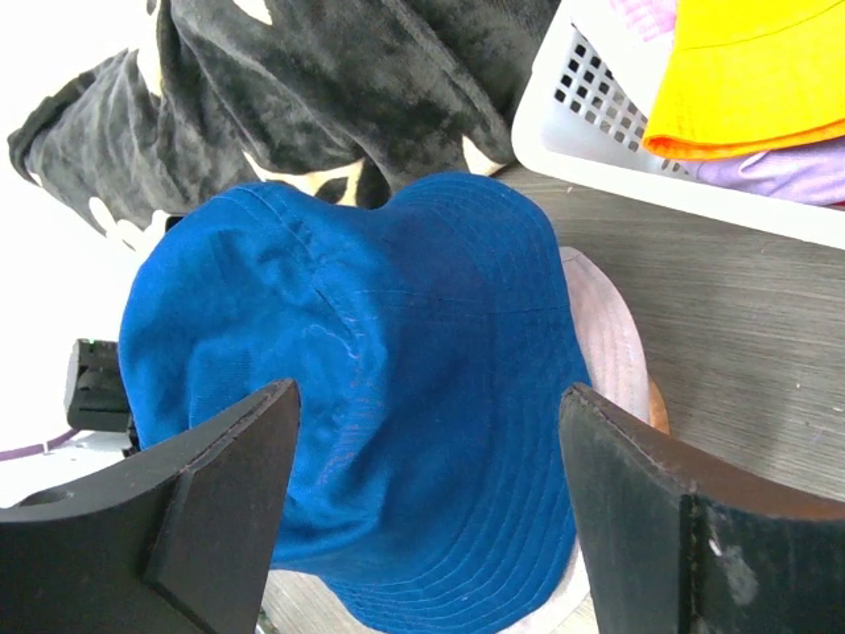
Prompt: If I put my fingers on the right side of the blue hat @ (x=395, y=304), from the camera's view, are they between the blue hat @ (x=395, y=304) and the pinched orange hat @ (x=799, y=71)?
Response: yes

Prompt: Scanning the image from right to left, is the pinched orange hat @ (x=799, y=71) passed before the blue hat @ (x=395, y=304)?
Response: yes

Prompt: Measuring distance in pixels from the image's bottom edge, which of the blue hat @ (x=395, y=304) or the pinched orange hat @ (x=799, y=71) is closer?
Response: the blue hat

